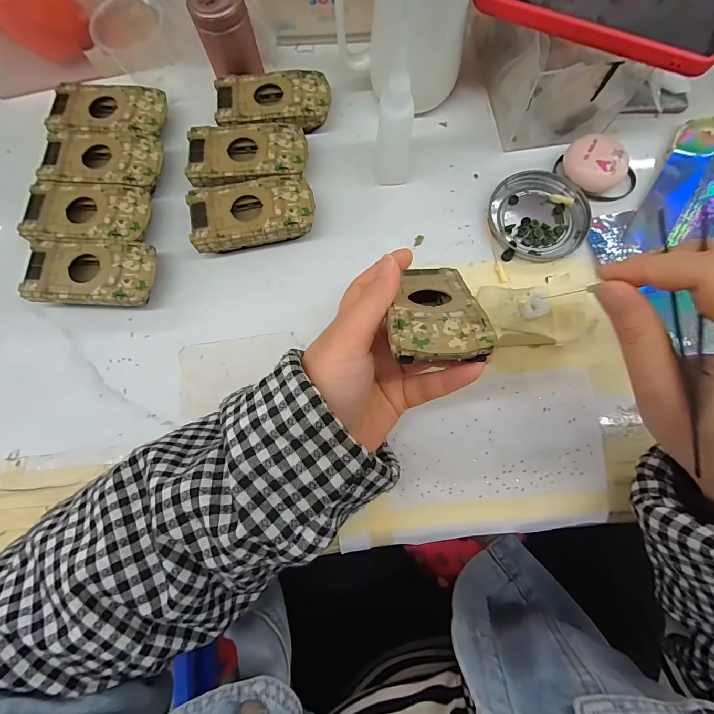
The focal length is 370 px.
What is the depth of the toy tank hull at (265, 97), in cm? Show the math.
Endpoints: (217, 101), (331, 101)
Real size ≈ 10.1 cm
Size in pixels = 331 - 217 = 114 px
Depth = focal length × real size / size in pixels = 370 × 10.1 / 114 = 32.8 cm
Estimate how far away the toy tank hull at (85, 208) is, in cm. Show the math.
Endpoints: (25, 210), (151, 212)
Real size ≈ 10.4 cm
Size in pixels = √((151 - 25)² + (212 - 210)²) = 126 px
Depth = focal length × real size / size in pixels = 370 × 10.4 / 126 = 30.5 cm
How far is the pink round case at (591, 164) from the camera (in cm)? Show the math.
Endpoints: (562, 164), (629, 164)
Real size ≈ 5.4 cm
Size in pixels = 629 - 562 = 67 px
Depth = focal length × real size / size in pixels = 370 × 5.4 / 67 = 29.8 cm
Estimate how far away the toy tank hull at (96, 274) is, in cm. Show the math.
Endpoints: (26, 271), (156, 275)
Real size ≈ 10.3 cm
Size in pixels = √((156 - 26)² + (275 - 271)²) = 130 px
Depth = focal length × real size / size in pixels = 370 × 10.3 / 130 = 29.3 cm
